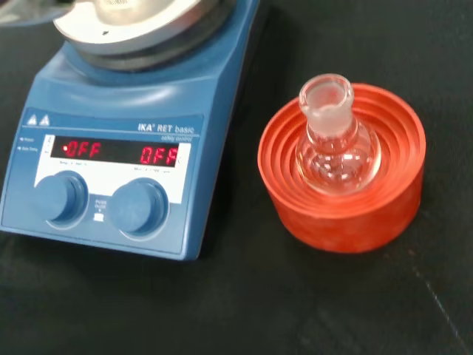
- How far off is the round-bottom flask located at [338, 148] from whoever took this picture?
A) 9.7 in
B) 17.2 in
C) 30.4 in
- A)
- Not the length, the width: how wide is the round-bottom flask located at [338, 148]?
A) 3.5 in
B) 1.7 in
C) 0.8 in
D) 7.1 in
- B)
